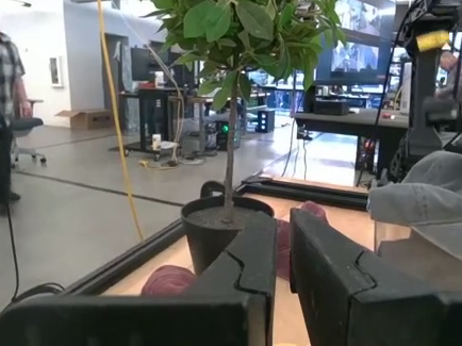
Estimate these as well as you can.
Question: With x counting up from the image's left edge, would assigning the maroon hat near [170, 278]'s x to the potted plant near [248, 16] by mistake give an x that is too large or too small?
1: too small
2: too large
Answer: 1

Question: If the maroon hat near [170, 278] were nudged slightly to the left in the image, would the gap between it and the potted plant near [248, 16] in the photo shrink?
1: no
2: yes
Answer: 1

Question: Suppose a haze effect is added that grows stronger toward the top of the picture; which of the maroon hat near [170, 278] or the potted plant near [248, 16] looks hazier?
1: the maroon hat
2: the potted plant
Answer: 2

